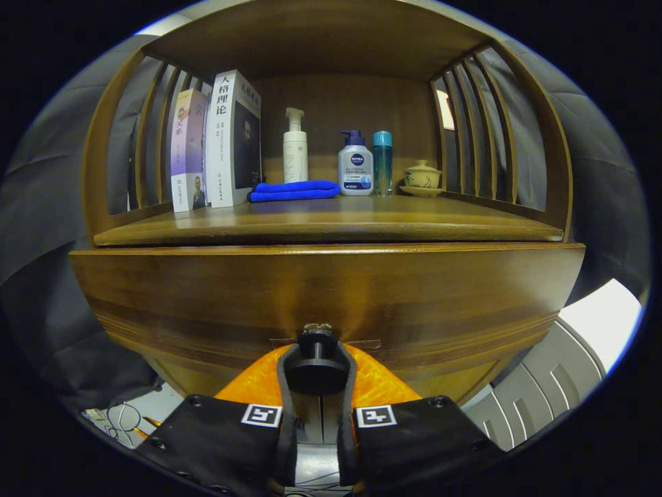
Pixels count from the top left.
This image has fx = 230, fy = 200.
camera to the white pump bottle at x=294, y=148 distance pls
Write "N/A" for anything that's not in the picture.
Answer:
351 millimeters from the camera.
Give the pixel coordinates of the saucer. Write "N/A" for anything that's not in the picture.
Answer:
x=422, y=192
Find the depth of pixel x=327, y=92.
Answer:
Roughly 406 millimeters from the viewpoint.
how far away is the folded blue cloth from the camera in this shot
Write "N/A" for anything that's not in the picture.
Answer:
Somewhere near 325 millimeters.
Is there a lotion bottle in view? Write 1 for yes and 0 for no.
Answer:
1
